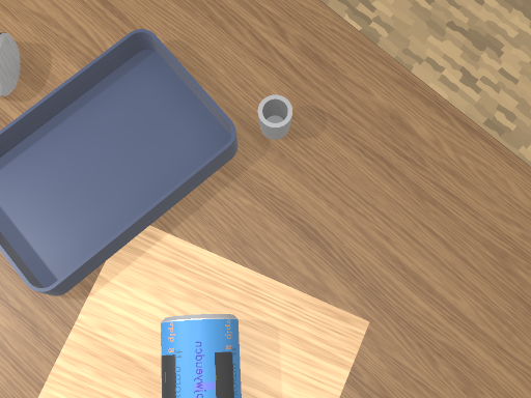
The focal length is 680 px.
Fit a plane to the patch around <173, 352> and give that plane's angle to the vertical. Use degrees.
53°.
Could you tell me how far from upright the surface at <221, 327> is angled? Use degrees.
52°.
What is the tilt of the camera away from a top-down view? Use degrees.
13°.
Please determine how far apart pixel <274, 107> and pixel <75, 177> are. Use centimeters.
22.4 cm.
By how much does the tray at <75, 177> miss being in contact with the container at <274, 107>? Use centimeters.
2.6 cm.
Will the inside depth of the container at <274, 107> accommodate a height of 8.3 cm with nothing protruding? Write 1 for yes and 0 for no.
0
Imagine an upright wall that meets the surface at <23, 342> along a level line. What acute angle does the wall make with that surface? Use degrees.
90°.
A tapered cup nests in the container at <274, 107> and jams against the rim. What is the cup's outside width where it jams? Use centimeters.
2.6 cm.
